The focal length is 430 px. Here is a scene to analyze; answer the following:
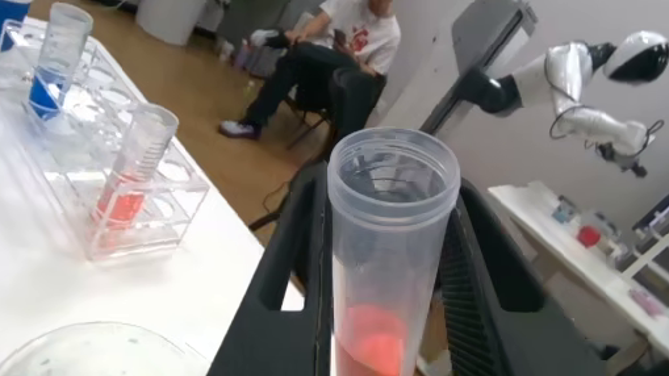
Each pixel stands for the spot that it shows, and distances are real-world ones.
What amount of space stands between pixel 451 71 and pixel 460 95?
110mm

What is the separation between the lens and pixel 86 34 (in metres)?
0.392

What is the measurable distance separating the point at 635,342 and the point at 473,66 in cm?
158.8

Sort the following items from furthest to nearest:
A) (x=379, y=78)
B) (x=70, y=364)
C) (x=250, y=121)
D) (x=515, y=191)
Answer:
1. (x=379, y=78)
2. (x=250, y=121)
3. (x=515, y=191)
4. (x=70, y=364)

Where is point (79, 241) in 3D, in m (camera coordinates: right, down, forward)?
(-0.202, 0.043, 0.344)

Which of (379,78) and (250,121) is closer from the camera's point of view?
(250,121)

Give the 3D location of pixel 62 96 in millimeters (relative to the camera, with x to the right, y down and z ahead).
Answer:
(-258, -87, 415)

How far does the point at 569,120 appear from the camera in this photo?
1.409 metres

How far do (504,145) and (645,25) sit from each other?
3.541 ft

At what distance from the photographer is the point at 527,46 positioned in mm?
2898

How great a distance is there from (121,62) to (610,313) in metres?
3.293

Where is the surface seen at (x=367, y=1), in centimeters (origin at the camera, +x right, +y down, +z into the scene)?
(19.1, -105.8, 245.1)

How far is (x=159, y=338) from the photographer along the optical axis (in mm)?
193

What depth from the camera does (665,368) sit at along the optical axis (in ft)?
7.123

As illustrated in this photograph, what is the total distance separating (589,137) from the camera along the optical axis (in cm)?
139.6

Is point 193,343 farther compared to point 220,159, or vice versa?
point 220,159

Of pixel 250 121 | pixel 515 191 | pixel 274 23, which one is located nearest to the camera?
pixel 515 191

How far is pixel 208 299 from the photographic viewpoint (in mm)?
367

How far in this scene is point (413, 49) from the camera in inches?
129.70

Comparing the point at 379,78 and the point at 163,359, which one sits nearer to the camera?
the point at 163,359

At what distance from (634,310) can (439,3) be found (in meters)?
2.625

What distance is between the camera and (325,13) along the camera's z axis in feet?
8.268

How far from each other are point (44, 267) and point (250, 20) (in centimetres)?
327.3
